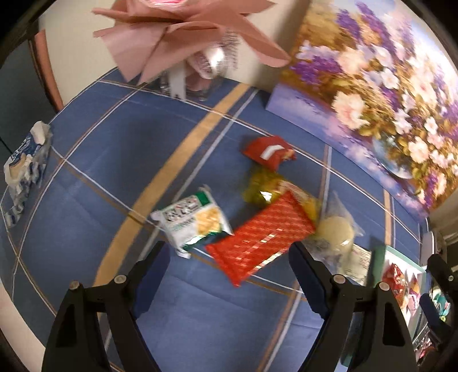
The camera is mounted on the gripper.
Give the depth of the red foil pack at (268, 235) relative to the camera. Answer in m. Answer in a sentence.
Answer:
From where the picture was taken, the red foil pack at (268, 235) is about 0.194 meters away.
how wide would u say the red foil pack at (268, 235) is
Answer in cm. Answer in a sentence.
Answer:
To grasp the red foil pack at (268, 235), the gripper must open about 5.4 centimeters.
